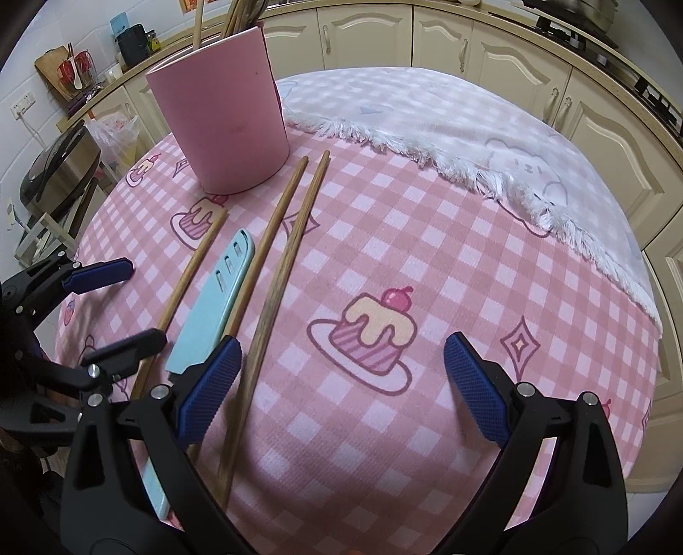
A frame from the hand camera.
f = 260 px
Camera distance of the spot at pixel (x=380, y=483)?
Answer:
about 8.5 centimetres
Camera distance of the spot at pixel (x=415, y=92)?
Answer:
about 23.4 centimetres
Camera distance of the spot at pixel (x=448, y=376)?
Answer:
about 10.7 centimetres
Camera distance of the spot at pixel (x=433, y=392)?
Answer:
about 10.4 centimetres
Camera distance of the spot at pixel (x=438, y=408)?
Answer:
about 10.0 centimetres
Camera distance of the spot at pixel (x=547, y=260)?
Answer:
about 13.0 centimetres
